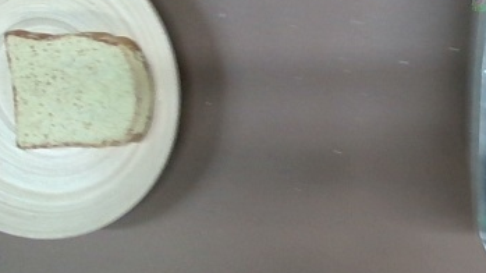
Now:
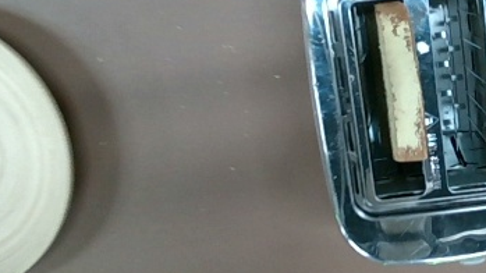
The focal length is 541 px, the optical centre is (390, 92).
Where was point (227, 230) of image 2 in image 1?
[320, 215]
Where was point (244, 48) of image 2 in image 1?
[374, 25]
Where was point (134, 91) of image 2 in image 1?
[251, 53]
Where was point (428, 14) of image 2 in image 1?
out of view
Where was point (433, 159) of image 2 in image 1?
out of view
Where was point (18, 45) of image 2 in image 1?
out of view
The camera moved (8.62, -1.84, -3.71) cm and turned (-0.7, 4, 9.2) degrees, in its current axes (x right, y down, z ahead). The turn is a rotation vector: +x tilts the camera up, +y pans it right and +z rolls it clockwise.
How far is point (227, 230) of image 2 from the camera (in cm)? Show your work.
Same point in image 1: (320, 215)
Lens distortion: small
Without the rotation = (320, 215) rotated by (0.7, -4, -9.2) degrees = (302, 222)
Disparity in x = 302 - 227 = 75 px
Pixels from centre = 302 - 390 = -88 px
Depth = (focal length * move right - pixels from centre * move ahead) / disparity = (541 * 8.62 - (-88) * (-3.71)) / 75 = (4663.42 - 326.48) / 75 = 4336.94 / 75 = 57.8 cm
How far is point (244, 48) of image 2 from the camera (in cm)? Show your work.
Same point in image 1: (374, 25)
Lens distortion: small
Without the rotation = (374, 25) rotated by (0.7, -4, -9.2) degrees = (325, 24)
Disparity in x = 325 - 244 = 81 px
Pixels from centre = 325 - 390 = -65 px
Depth = (focal length * move right - pixels from centre * move ahead) / disparity = (541 * 8.62 - (-65) * (-3.71)) / 81 = (4663.42 - 241.15) / 81 = 4422.27 / 81 = 54.6 cm
